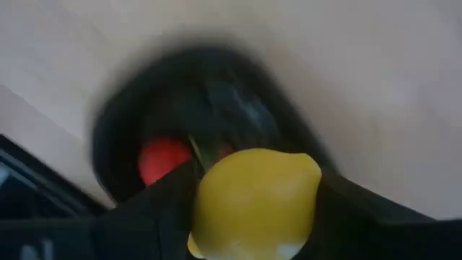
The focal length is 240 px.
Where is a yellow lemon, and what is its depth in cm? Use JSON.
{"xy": [252, 202], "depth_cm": 7.9}
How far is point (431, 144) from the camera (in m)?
0.202
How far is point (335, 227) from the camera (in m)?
0.078
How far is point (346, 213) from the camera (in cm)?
7.1
